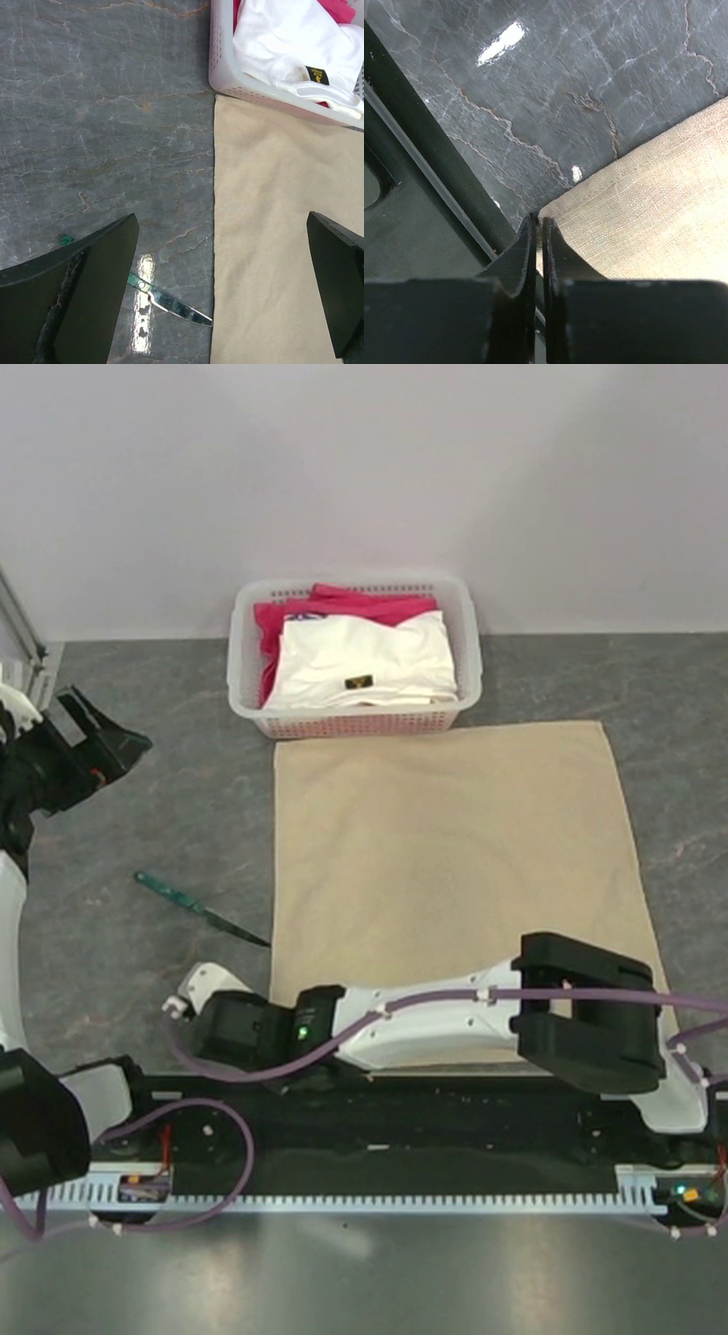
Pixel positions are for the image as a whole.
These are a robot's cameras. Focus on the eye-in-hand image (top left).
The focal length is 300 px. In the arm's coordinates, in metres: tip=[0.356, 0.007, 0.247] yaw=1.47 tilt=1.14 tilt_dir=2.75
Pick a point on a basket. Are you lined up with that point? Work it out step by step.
Basket: at (221, 76)
Going straight down, the gripper lands at: (114, 229)
Offset right in the image ≈ 0.109 m
Offset up in the image ≈ 0.198 m
Image right, in the arm's axes = (cos(yaw), sin(yaw)) = (cos(1.47), sin(1.47)) = (0.101, 0.995)
Image up, in the arm's axes = (-sin(yaw), cos(yaw)) = (-0.995, 0.101)
Move = offset right × image right + offset up × image up = 0.109 × (0.101, 0.995) + 0.198 × (-0.995, 0.101) = (-0.186, 0.128) m
Target = tip + move = (0.356, 0.007) + (-0.186, 0.128) = (0.170, 0.135) m
Distance to move = √((-0.186)² + 0.128²) = 0.226 m
Lined up (within 0.02 m)? 0.226 ≥ 0.02, so no
